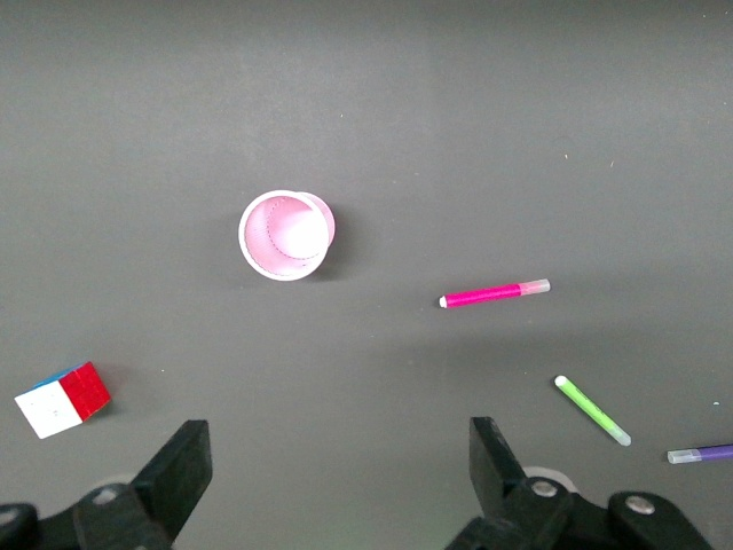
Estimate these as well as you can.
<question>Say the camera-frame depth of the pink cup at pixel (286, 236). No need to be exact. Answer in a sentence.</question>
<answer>Along the camera's viewing axis, the pink cup at pixel (286, 236) is 54 centimeters out.</answer>
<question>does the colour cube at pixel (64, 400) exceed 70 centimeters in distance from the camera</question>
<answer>Nope.</answer>
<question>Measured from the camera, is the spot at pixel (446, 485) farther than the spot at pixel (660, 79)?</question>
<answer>Yep.</answer>
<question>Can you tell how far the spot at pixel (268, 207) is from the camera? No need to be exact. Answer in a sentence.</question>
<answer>Along the camera's viewing axis, the spot at pixel (268, 207) is 49 centimeters out.</answer>
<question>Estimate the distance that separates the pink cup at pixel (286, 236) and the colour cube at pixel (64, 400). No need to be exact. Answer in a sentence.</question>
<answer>From the pink cup at pixel (286, 236) to the colour cube at pixel (64, 400) it is 33 centimeters.</answer>
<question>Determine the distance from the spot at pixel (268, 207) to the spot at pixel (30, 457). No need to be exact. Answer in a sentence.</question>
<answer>The Euclidean distance from the spot at pixel (268, 207) to the spot at pixel (30, 457) measures 51 centimeters.</answer>
